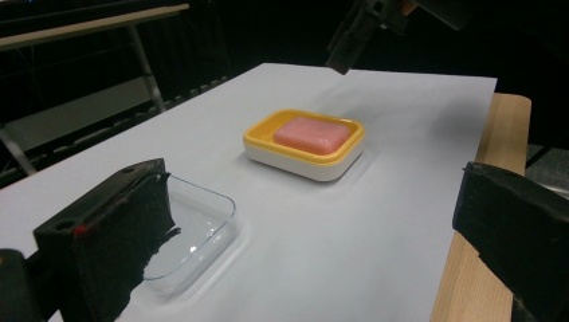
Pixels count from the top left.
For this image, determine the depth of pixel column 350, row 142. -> 0.31 m
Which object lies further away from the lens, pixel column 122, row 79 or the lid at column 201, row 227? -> pixel column 122, row 79
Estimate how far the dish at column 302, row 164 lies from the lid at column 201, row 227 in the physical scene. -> 0.12 m
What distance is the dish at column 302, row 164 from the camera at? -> 0.31 m
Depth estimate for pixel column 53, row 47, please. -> 1.59 m
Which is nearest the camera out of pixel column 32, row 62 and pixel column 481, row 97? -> pixel column 481, row 97
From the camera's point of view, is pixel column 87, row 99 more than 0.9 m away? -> yes
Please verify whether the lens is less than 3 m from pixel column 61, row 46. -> yes
